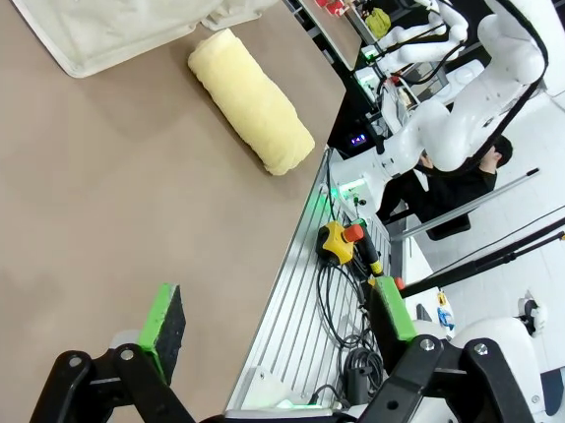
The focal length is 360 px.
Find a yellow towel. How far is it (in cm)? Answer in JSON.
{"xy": [251, 100], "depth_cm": 45.7}
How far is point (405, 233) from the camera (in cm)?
129.6
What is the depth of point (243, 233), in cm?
41.7
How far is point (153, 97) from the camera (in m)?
0.390
